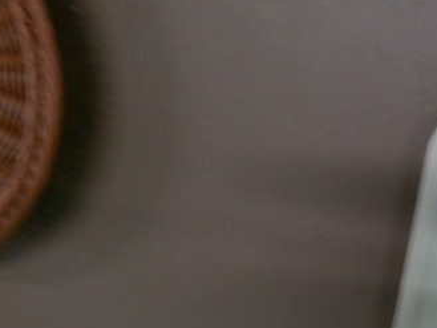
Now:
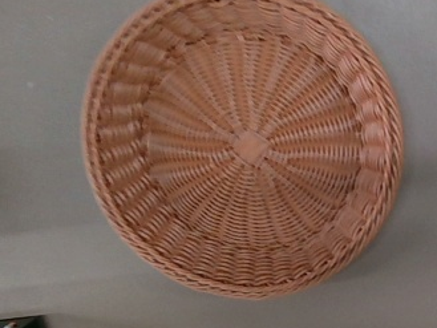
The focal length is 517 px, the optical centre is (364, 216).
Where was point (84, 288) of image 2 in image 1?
out of view
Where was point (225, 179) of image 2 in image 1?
out of view
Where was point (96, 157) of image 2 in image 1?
out of view
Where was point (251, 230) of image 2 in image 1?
out of view
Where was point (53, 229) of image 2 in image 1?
out of view
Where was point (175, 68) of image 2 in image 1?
out of view
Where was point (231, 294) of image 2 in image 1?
out of view
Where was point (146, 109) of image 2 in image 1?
out of view
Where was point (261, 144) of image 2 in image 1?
out of view
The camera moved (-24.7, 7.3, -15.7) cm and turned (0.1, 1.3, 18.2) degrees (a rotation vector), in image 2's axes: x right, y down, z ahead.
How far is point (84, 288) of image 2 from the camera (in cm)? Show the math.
In image 1: out of view, so can't triangulate
Estimated depth ≈ 57.1 cm
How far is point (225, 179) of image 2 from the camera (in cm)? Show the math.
In image 1: out of view, so can't triangulate
Estimated depth ≈ 52.3 cm
